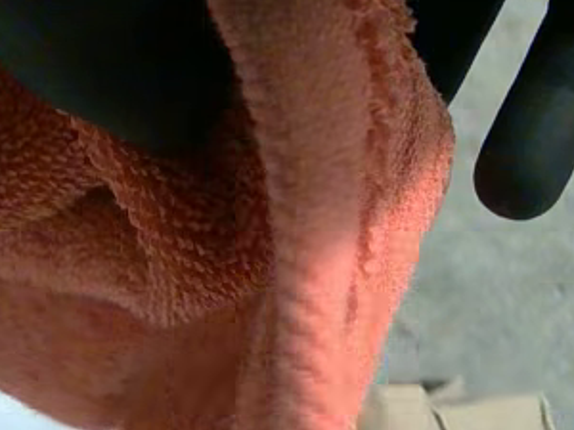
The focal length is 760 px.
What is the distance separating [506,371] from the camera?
2.236ft

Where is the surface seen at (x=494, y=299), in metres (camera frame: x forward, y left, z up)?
(0.675, -0.186, -0.075)

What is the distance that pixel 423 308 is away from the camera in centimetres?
69.8

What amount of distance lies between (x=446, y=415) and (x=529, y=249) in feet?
1.069

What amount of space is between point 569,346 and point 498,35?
278mm

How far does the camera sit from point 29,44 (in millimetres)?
72

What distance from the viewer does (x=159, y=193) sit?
0.298 feet

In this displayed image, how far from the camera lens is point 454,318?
0.690 metres

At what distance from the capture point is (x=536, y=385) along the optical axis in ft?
2.212

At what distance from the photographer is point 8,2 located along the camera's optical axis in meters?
0.068

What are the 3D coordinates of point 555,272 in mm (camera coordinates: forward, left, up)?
(655, -234, -50)

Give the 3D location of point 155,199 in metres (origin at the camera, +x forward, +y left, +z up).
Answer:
(0.091, 0.016, 0.002)

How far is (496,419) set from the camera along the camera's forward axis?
1.307 ft

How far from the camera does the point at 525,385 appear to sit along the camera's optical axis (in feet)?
2.222
